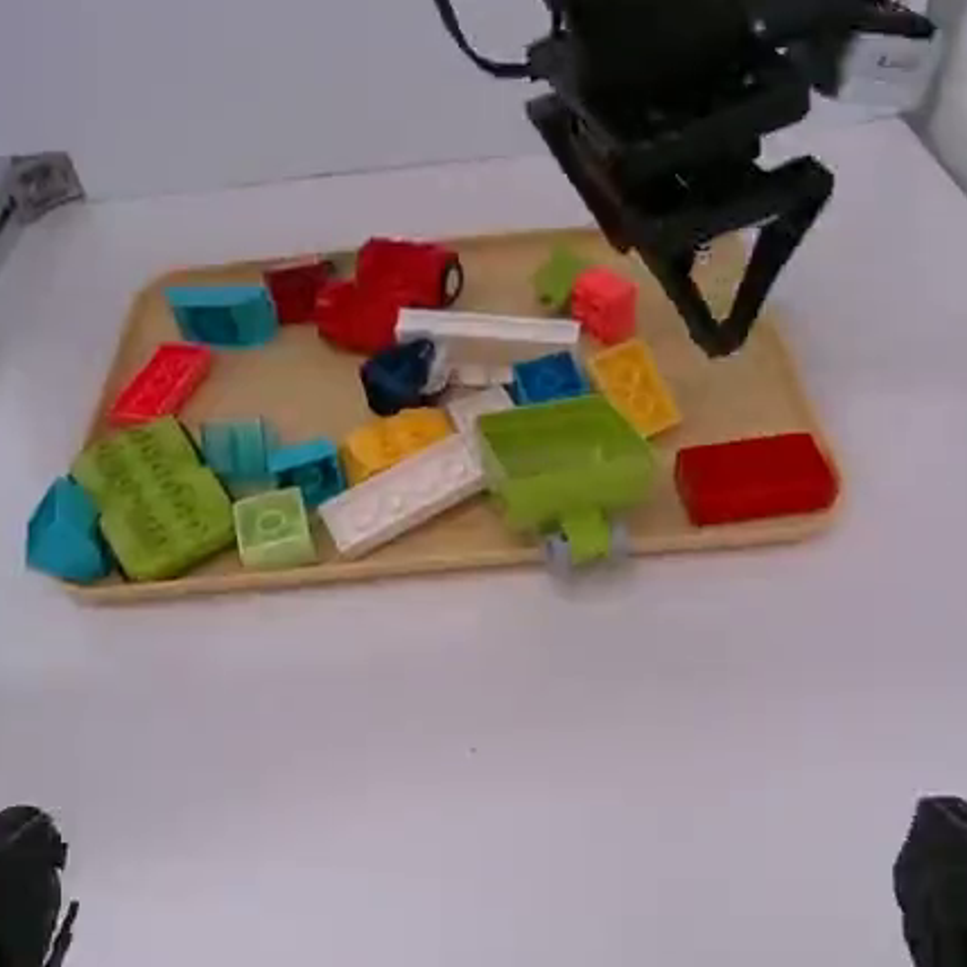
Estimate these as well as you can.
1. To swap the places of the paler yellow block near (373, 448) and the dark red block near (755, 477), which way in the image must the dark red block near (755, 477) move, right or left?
left
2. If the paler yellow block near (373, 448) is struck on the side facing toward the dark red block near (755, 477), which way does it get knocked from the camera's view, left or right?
left
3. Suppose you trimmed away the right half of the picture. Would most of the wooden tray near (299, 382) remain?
yes
